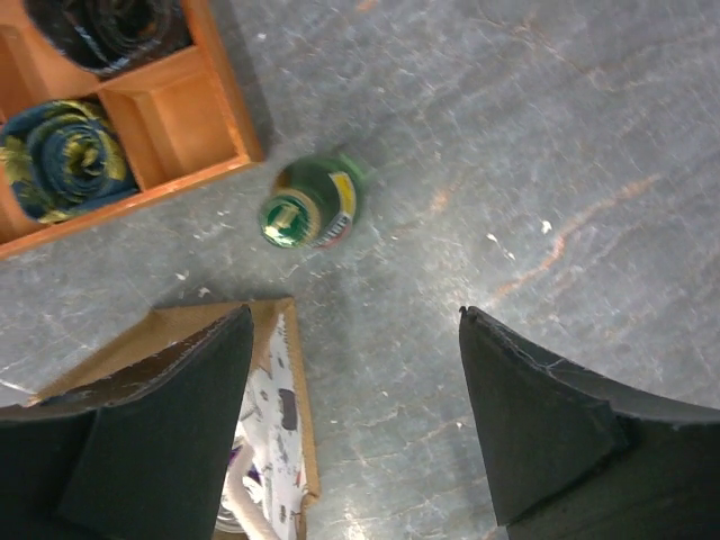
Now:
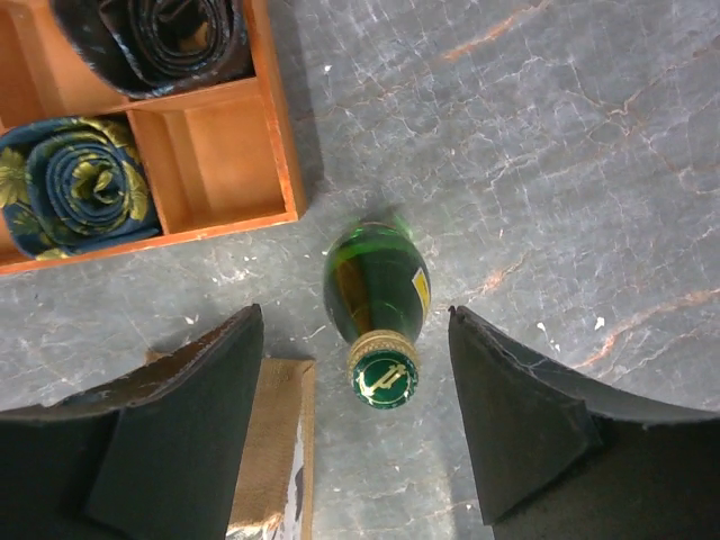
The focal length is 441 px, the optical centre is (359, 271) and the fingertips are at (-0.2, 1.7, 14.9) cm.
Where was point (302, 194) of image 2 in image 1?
[255, 145]
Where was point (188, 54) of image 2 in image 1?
[142, 39]
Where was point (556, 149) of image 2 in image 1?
[472, 71]
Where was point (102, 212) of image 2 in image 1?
[92, 182]
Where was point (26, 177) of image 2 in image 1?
[27, 158]
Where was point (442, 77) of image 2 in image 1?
[360, 26]
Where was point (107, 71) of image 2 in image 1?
[74, 55]
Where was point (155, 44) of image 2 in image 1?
[114, 34]
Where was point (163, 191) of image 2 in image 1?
[138, 155]
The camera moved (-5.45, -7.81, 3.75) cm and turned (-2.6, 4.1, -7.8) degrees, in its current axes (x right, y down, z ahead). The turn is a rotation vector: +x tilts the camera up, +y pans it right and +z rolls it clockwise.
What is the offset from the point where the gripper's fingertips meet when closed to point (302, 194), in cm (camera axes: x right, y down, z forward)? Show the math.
Same point in image 1: (255, 145)
Lens distortion: small
Without the rotation = (255, 145) rotated by (2.6, -4.1, 7.8) degrees = (240, 105)
Shift in y = 105 - 194 = -89 px
Pixels from centre = 105 - 271 = -166 px
Depth = (focal length × move down - pixels from centre × move ahead) / shift = (441 × (-7.81) - (-166) × 3.75) / (-89) = (-3444.21 - (-622.5)) / (-89) = -2821.71 / (-89) = 31.7 cm
Right of the camera = (x - centre x) × depth / focal length = (302 - 359) × 31.7 / 441 = -4.1 cm
Down from the camera = (y - centre y) × depth / focal length = (194 - 271) × 31.7 / 441 = -5.5 cm
From the fingertips = (right, down, depth) - fingertips = (-4.1, -5.5, 31.7) - (-0.2, 1.7, 14.9) = (-3.9, -7.2, 16.8) cm
Between the fingers? no
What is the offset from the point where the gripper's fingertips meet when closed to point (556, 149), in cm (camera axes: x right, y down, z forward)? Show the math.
Same point in image 1: (472, 71)
Lens distortion: small
Without the rotation = (472, 71) rotated by (2.6, -4.1, 7.8) degrees = (468, 66)
Shift in x = 468 - 556 = -88 px
Pixels from centre = 468 - 359 = 109 px
Depth = (focal length × move right - pixels from centre × move ahead) / shift = (441 × (-5.45) - 109 × 3.75) / (-88) = (-2403.45 - 408.75) / (-88) = -2812.2 / (-88) = 32.0 cm
Right of the camera ≈ 14.4 cm
Down from the camera ≈ -8.9 cm
From the fingertips = (right, down, depth) - fingertips = (14.4, -8.9, 32.0) - (-0.2, 1.7, 14.9) = (14.6, -10.6, 17.1) cm
Between the fingers? no
